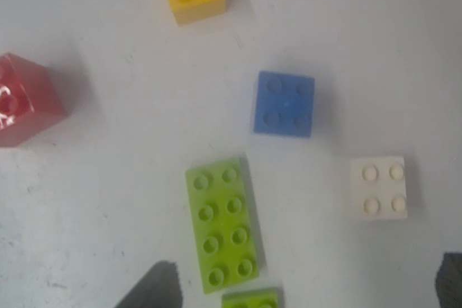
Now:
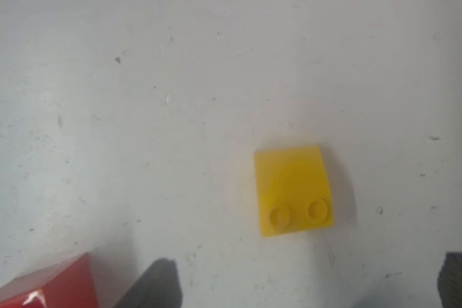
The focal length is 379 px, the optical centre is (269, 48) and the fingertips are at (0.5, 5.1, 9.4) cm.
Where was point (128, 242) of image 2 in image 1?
[76, 56]
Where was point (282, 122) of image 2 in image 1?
out of view
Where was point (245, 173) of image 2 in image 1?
out of view
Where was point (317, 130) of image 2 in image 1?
out of view
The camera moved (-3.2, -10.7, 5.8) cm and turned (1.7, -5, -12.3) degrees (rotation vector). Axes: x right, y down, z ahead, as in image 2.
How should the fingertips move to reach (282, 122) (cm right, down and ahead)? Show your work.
Match in image 1: out of view, so can't triangulate
Estimated depth: about 18.9 cm
Right of the camera: about 0.7 cm
Down from the camera: about 3.5 cm
Offset = (right, down, depth) - fingertips = (0.7, 3.5, 18.9) - (0.5, 5.1, 9.4) = (0.2, -1.6, 9.5) cm
Would the fingertips close on that exact spot? no
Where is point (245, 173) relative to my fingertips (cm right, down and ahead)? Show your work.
Match in image 1: out of view, so can't triangulate
Estimated depth: about 18.3 cm
Right of the camera: about -1.1 cm
Down from the camera: about 5.6 cm
Offset = (right, down, depth) - fingertips = (-1.1, 5.6, 18.3) - (0.5, 5.1, 9.4) = (-1.6, 0.5, 8.9) cm
Would the fingertips close on that exact spot? no
